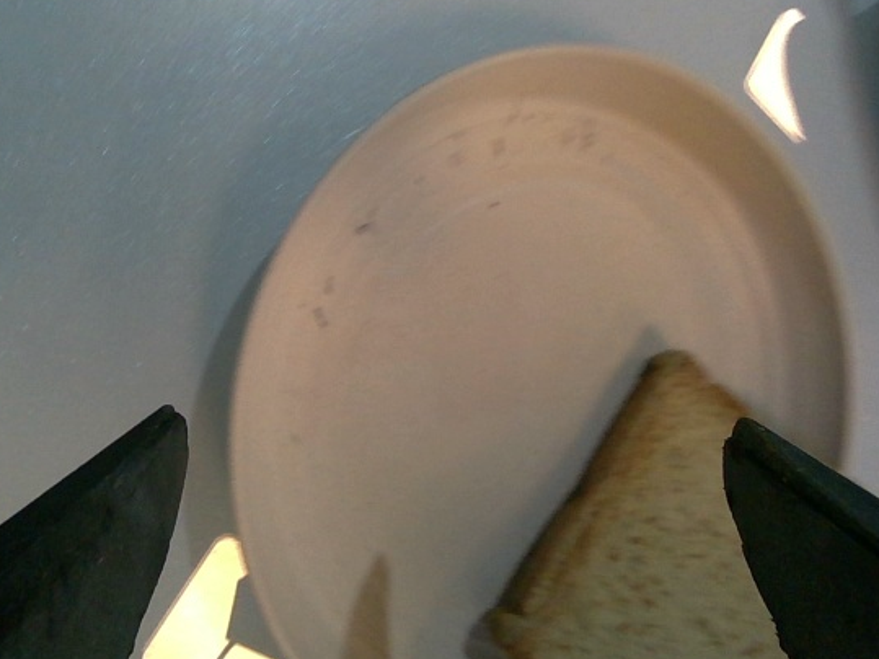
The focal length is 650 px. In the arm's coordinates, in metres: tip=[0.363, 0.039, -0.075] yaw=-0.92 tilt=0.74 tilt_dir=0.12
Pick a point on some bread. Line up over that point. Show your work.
Bread: at (633, 586)
Going straight down, the gripper lands at: (287, 399)
Offset right in the image ≈ 0.100 m
Offset up in the image ≈ -0.054 m
Image right, in the arm's axes = (cos(yaw), sin(yaw)) = (cos(-0.92), sin(-0.92)) = (0.606, -0.796)
Image up, in the arm's axes = (-sin(yaw), cos(yaw)) = (0.796, 0.606)
Move = offset right × image right + offset up × image up = 0.100 × (0.606, -0.796) + (-0.054) × (0.796, 0.606) = (0.018, -0.112) m
Goal = tip + move = (0.363, 0.039) + (0.018, -0.112) = (0.381, -0.073) m
Distance to move = √(0.018² + (-0.112)²) = 0.113 m
Lined up to begin with (within 0.02 m)? 0.113 ≥ 0.02, so no
